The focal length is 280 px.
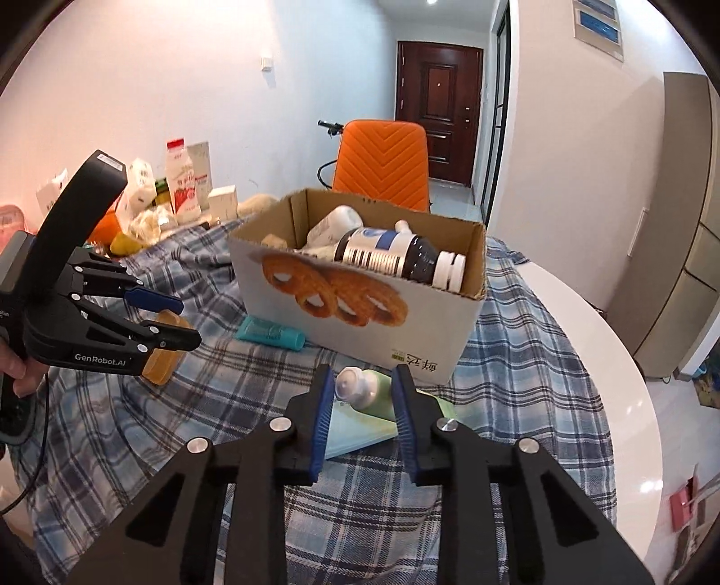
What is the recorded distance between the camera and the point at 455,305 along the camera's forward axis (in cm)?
16.1

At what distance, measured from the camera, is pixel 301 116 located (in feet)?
4.762

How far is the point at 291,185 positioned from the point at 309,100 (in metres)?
0.626

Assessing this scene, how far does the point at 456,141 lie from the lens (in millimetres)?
3300

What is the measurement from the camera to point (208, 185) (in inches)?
21.85

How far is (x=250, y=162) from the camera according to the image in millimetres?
1210

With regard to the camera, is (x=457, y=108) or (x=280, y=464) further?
(x=457, y=108)

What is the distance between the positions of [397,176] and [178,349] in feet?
3.579

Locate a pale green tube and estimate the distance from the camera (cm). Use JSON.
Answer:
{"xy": [367, 391], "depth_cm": 12.3}

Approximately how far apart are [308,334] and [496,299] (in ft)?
0.742

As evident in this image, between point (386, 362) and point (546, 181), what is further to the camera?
point (546, 181)

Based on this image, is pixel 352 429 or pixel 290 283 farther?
pixel 290 283

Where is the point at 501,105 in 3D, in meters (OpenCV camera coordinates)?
(1.358, -1.866, 1.894)

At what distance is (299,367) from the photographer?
0.742 feet

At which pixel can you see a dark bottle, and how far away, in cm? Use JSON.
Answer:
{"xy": [396, 261], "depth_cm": 17.5}

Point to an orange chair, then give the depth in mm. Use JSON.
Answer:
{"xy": [383, 162], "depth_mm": 1051}

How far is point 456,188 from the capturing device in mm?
3567

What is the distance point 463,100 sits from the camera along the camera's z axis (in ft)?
9.436

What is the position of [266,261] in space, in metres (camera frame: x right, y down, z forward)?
(-0.073, -0.031, 0.209)

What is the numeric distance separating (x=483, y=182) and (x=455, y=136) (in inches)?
41.77
